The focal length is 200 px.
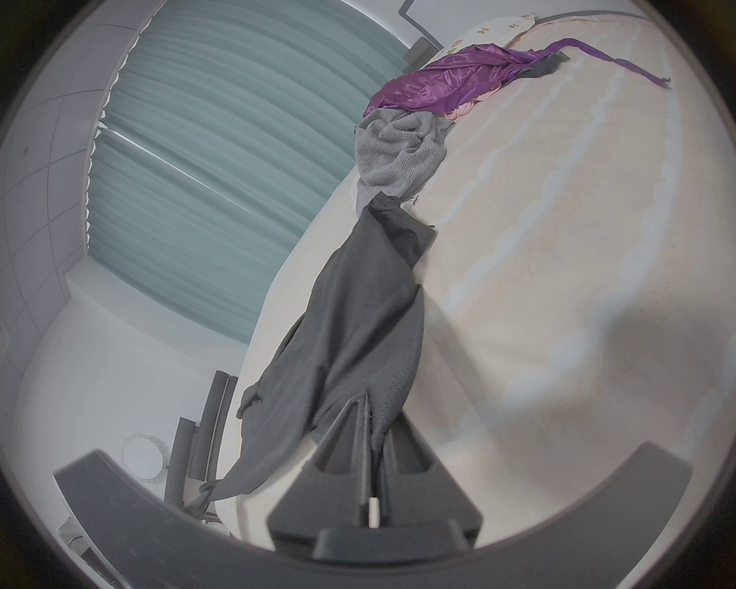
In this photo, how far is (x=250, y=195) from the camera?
4.223 ft

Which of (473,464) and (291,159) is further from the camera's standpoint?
(291,159)

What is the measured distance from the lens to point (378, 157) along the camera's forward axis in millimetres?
264

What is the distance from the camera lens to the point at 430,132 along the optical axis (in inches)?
9.71

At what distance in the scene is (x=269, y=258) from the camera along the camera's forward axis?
5.370 ft

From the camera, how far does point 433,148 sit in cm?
22.6

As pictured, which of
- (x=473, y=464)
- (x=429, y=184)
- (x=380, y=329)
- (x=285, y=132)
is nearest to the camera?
(x=473, y=464)

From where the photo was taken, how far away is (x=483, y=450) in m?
0.076

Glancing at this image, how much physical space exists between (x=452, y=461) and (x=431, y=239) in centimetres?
17.0

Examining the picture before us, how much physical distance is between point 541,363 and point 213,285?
2.298 m

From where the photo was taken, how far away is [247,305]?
1914 millimetres

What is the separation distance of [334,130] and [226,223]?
1.111 meters

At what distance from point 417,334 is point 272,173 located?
1597 mm

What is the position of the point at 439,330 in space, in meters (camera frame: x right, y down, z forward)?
(0.050, 0.024, 0.132)

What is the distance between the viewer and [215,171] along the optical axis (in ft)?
3.641

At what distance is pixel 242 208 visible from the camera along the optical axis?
52.27 inches

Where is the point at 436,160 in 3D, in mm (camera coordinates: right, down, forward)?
(94, -183, 229)

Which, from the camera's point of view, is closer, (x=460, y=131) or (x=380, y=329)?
(x=380, y=329)

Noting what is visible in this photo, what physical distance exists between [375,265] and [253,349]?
836mm

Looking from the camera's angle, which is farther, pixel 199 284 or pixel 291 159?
pixel 199 284

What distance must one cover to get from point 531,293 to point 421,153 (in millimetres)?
227

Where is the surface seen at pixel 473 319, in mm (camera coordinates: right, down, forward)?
(67, 15, 116)

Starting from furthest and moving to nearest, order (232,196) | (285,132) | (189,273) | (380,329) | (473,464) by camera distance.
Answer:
(189,273)
(232,196)
(285,132)
(380,329)
(473,464)
